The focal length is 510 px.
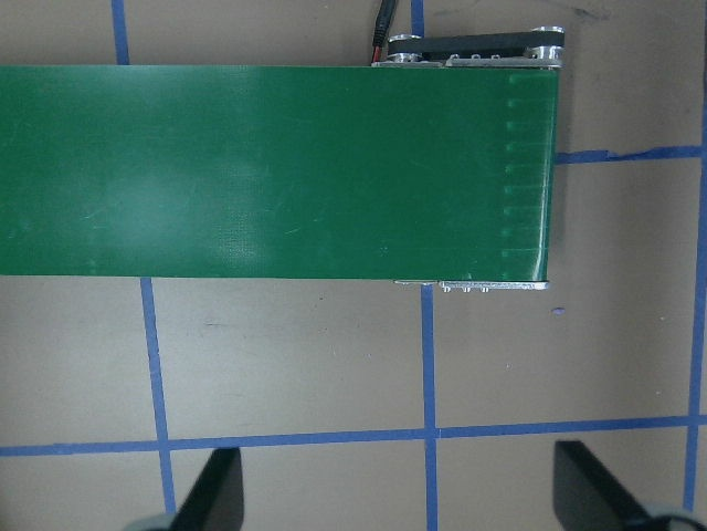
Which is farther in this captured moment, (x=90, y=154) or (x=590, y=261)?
(x=590, y=261)

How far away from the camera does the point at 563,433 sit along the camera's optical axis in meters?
0.456

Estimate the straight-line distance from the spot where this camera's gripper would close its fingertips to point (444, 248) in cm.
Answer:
22.1

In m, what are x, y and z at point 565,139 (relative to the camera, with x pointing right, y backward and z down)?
(0.168, -0.418, -0.100)

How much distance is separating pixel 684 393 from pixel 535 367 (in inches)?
5.34

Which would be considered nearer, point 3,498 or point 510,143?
point 510,143

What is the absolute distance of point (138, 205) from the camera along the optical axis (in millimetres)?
362

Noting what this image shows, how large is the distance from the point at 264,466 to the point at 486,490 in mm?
204

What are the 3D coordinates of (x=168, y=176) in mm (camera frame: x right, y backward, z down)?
(-135, -360, -60)

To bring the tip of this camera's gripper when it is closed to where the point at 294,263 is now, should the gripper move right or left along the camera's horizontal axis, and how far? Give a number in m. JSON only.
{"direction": "left", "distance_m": 0.058}

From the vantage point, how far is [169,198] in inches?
14.24

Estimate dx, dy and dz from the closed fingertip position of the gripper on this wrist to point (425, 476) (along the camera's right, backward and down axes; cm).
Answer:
(4.9, -30.4, 13.4)

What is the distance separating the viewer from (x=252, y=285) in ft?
1.438

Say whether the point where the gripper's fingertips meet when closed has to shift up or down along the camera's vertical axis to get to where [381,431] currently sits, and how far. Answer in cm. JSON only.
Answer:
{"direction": "down", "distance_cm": 9.2}

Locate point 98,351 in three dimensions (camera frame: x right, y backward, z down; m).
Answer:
(-0.230, -0.448, 0.078)

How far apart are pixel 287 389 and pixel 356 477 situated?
0.338ft

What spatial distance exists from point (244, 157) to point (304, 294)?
134mm

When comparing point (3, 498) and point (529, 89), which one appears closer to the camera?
point (529, 89)

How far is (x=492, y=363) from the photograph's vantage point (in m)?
0.447

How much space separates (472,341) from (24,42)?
0.445 metres

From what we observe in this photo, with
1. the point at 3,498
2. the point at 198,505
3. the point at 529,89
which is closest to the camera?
the point at 198,505

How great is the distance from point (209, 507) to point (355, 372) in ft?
1.115

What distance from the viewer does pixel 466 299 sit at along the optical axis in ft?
1.439

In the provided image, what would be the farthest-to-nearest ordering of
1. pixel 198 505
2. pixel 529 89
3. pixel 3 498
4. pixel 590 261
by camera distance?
pixel 3 498
pixel 590 261
pixel 529 89
pixel 198 505

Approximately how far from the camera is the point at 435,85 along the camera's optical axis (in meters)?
0.348

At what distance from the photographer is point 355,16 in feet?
1.327

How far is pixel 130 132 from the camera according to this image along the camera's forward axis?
1.166 ft
